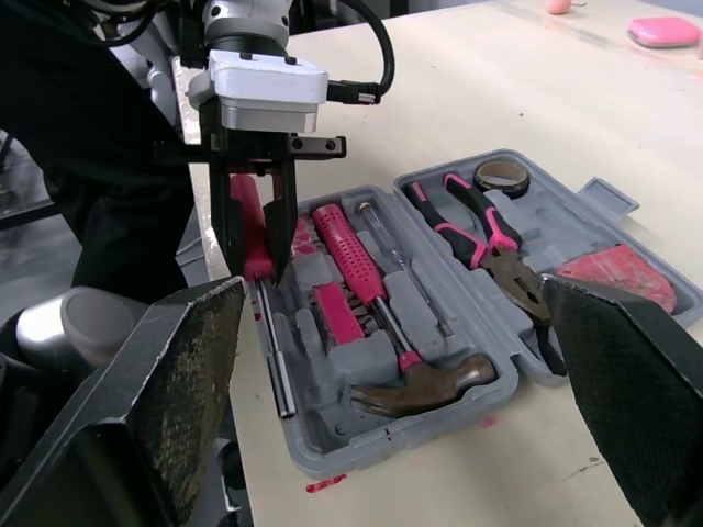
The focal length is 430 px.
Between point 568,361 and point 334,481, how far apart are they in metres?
0.151

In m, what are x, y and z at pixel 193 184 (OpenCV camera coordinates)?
(-0.141, -0.070, 0.391)

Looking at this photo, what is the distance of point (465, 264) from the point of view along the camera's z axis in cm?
28.6

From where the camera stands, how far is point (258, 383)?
247mm

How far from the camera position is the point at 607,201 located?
305mm

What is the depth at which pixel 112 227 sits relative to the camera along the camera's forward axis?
0.829m

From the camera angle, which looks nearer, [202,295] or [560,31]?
[202,295]

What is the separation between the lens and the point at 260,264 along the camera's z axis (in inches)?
9.95

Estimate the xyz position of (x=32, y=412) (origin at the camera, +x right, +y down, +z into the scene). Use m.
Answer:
(-0.216, 0.103, 0.291)

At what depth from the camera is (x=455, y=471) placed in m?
0.206

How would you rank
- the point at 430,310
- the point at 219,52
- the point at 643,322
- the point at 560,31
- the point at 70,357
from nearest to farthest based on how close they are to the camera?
the point at 643,322 → the point at 219,52 → the point at 430,310 → the point at 70,357 → the point at 560,31

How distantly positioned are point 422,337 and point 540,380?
6.5cm

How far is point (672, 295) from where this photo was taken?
243 millimetres

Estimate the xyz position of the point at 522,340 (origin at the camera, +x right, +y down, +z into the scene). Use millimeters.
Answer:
(99, 45, 242)

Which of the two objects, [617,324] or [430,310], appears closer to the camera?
[617,324]

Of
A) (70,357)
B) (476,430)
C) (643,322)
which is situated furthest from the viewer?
(70,357)

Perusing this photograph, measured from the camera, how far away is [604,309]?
0.076m

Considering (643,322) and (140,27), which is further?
(140,27)

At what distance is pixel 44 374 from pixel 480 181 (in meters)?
0.373

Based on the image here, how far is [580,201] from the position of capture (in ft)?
1.027

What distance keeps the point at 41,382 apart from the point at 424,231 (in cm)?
30.0

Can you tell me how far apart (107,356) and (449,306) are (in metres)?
0.296

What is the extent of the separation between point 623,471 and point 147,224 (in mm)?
897
